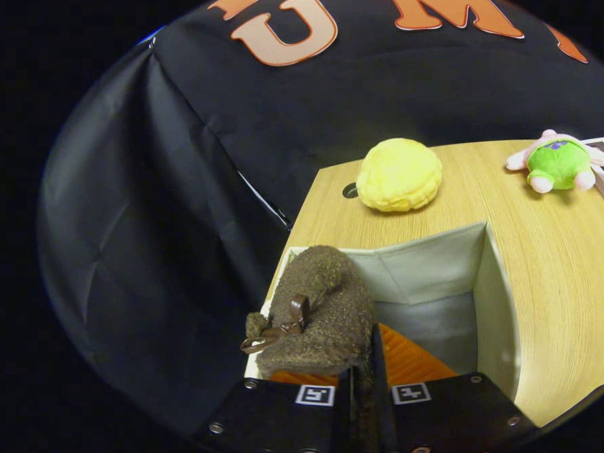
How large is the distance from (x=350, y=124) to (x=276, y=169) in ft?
1.118

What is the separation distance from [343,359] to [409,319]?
189mm

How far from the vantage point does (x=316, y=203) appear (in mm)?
562

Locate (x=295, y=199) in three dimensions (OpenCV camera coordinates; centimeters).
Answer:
(-3.1, -12.7, 90.3)

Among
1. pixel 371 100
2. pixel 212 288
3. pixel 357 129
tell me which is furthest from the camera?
pixel 212 288

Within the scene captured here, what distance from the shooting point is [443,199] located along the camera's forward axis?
1.133 feet

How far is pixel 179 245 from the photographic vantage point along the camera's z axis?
23.79 inches

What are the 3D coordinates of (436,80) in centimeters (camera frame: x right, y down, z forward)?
(28.2, -41.4, 34.4)

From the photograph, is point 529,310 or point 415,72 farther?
point 415,72

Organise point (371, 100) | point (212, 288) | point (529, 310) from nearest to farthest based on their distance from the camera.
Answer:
1. point (529, 310)
2. point (371, 100)
3. point (212, 288)

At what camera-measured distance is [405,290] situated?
0.687 ft

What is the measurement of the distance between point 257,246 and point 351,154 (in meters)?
0.483

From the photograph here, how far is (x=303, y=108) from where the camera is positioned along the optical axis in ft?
1.866

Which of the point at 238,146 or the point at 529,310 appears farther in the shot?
the point at 238,146

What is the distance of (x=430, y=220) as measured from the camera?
33.7cm

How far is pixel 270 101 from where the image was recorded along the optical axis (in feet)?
1.910

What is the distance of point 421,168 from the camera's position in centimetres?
30.3

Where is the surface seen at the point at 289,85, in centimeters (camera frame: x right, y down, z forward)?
(-6.8, -45.9, 51.7)

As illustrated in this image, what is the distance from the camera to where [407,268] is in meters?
0.177

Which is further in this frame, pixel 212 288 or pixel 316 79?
pixel 212 288

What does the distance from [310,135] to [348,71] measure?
0.864 ft

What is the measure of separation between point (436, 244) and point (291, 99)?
2.039 feet

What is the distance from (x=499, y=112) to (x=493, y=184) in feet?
0.906
